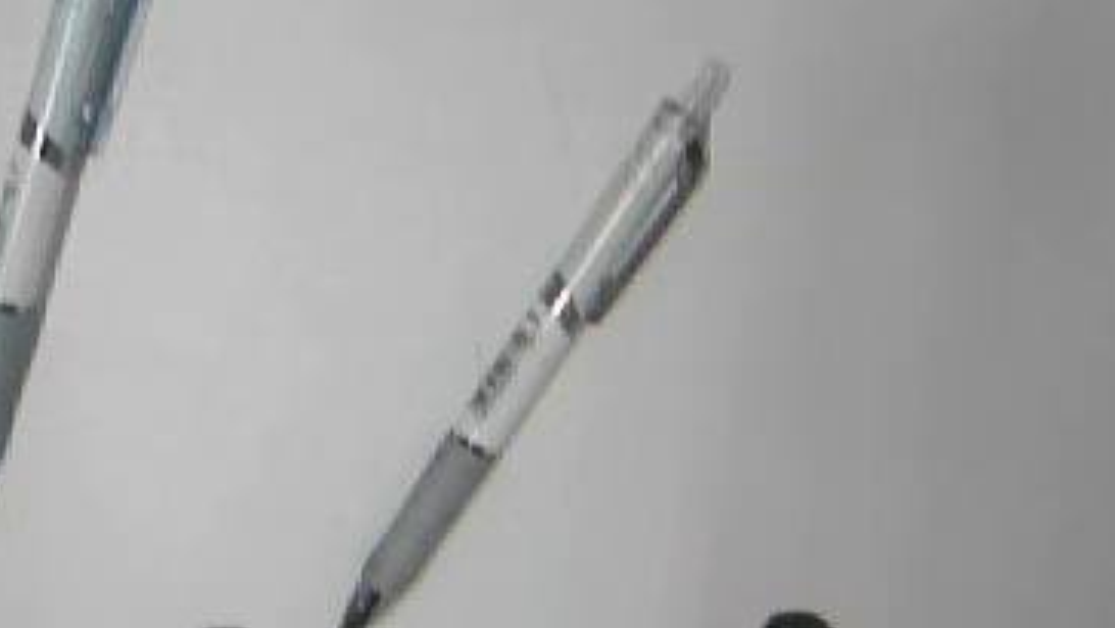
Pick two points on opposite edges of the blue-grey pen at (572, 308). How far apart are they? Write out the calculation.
Actual size ≈ 14.1 cm
Endpoints: (369, 623), (727, 70)
Size in the image = √((727 − 369)² + (623 − 70)²) = 659 px
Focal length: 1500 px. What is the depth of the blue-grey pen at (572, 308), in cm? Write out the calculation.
Depth = focal length × actual size ÷ size in the image = 1500 × 14.1 ÷ 659 = 32.1 cm
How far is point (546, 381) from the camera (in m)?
0.319
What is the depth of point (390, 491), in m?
0.329
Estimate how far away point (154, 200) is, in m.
0.317
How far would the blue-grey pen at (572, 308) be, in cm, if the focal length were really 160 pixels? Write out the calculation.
Depth = focal length × actual size ÷ size in the image = 160 × 14.1 ÷ 659 = 3.4 cm
